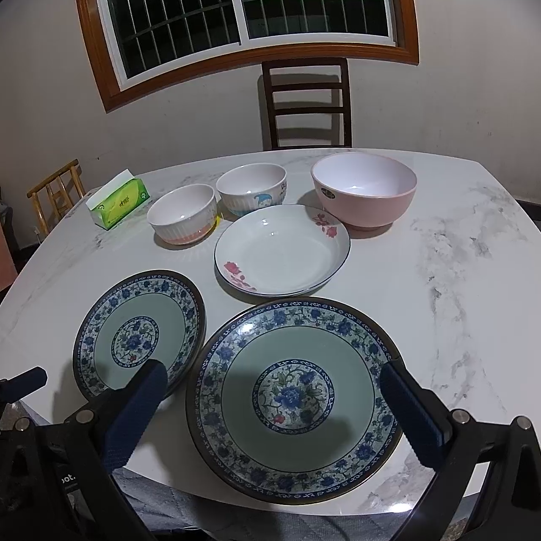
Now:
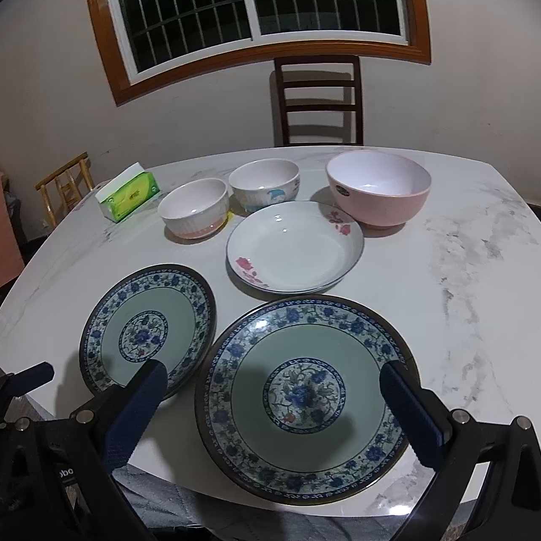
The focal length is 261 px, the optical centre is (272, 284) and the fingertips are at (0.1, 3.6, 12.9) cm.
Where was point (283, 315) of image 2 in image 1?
[271, 317]
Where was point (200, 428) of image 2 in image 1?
[192, 430]
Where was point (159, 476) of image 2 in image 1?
[155, 479]
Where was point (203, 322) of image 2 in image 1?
[193, 326]
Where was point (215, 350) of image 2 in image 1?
[204, 354]
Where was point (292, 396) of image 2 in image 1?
[281, 397]
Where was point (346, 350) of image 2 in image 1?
[334, 350]
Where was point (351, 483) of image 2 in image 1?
[342, 481]
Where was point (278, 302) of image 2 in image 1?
[265, 304]
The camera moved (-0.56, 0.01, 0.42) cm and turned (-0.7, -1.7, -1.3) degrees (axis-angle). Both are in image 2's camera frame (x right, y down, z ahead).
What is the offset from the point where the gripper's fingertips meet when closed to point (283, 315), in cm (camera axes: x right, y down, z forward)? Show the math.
Same point in image 1: (271, 317)
Lens distortion: small
Corrected for the turn = (271, 317) rotated by (0.7, 1.7, 1.3) degrees = (278, 314)
Shift in x = 278 − 283 = -5 px, too small to triangulate
Depth by eye ≈ 26.2 cm
Right of the camera = (x − centre x) × depth ÷ focal length = (283 − 272) × 26.2 ÷ 261 = 1.1 cm
Down from the camera = (y − centre y) × depth ÷ focal length = (315 − 284) × 26.2 ÷ 261 = 3.1 cm
Offset = (right, down, depth) − fingertips = (1.1, 3.1, 26.2) − (0.1, 3.6, 12.9) = (1.0, -0.5, 13.3) cm
Would the fingertips close on that exact spot? no
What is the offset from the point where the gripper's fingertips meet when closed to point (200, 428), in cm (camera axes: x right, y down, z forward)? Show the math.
Same point in image 1: (192, 430)
Lens distortion: too large to triangulate
Depth by eye ≈ 18.8 cm
Right of the camera ≈ -6.0 cm
Down from the camera ≈ 12.1 cm
Offset = (right, down, depth) − fingertips = (-6.0, 12.1, 18.8) − (0.1, 3.6, 12.9) = (-6.1, 8.5, 5.9) cm
Would the fingertips close on that exact spot? no
